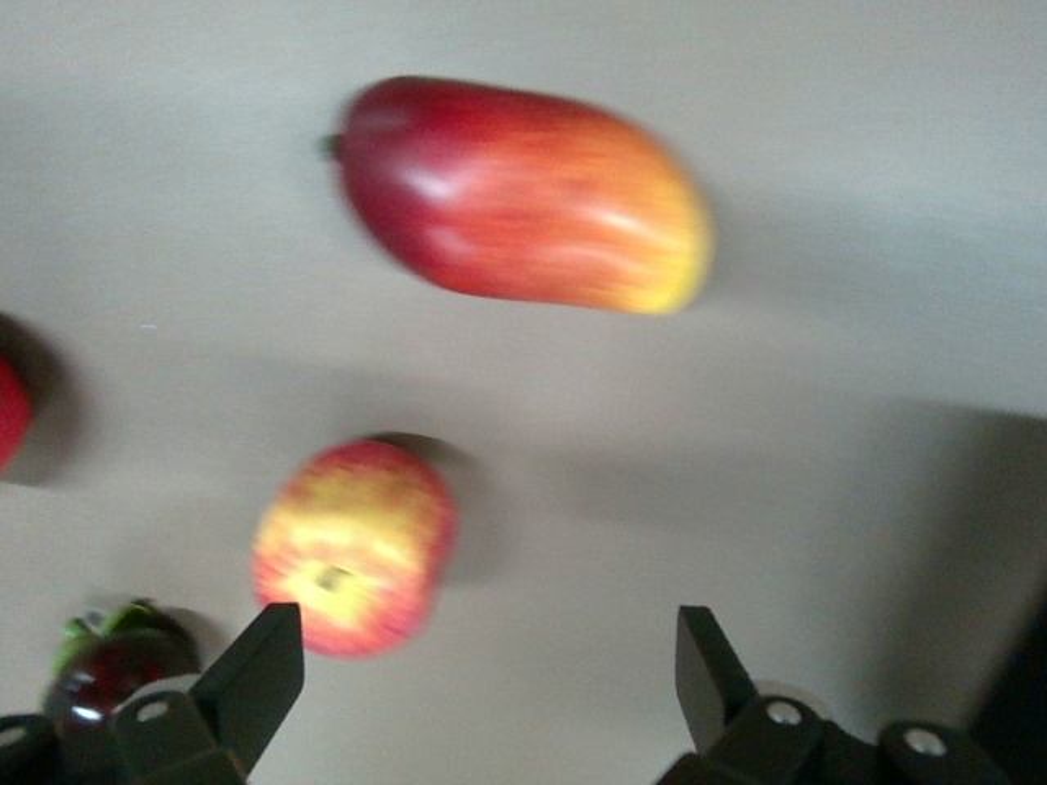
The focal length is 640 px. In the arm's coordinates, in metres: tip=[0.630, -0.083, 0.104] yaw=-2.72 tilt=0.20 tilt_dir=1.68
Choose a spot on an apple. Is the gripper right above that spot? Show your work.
Apple: at (352, 545)
Where the gripper would land: (519, 477)
Offset right in the picture ~ -0.050 m
Offset up in the picture ~ 0.003 m
Picture right, in the arm's axes = (cos(yaw), sin(yaw)) = (cos(-2.72), sin(-2.72)) = (-0.912, -0.409)
Picture up, in the arm's axes = (-sin(yaw), cos(yaw)) = (0.409, -0.912)
Move = offset right * picture right + offset up * picture up = -0.050 * (-0.912, -0.409) + 0.003 * (0.409, -0.912) = (0.047, 0.018) m
New position = tip + move = (0.630, -0.083) + (0.047, 0.018) = (0.677, -0.065) m
Distance to move = sqrt(0.047**2 + 0.018**2) = 0.050 m
Lined up (within 0.02 m)? 0.050 >= 0.02, so no
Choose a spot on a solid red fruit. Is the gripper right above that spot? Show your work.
Solid red fruit: at (8, 411)
Where the gripper would land: (519, 477)
Offset right in the picture ~ -0.198 m
Offset up in the picture ~ 0.037 m
Picture right, in the arm's axes = (cos(yaw), sin(yaw)) = (cos(-2.72), sin(-2.72)) = (-0.912, -0.409)
Picture up, in the arm's axes = (-sin(yaw), cos(yaw)) = (0.409, -0.912)
Move = offset right * picture right + offset up * picture up = -0.198 * (-0.912, -0.409) + 0.037 * (0.409, -0.912) = (0.196, 0.047) m
New position = tip + move = (0.630, -0.083) + (0.196, 0.047) = (0.826, -0.036) m
Distance to move = sqrt(0.196**2 + 0.047**2) = 0.202 m
Lined up (within 0.02 m)? 0.202 >= 0.02, so no
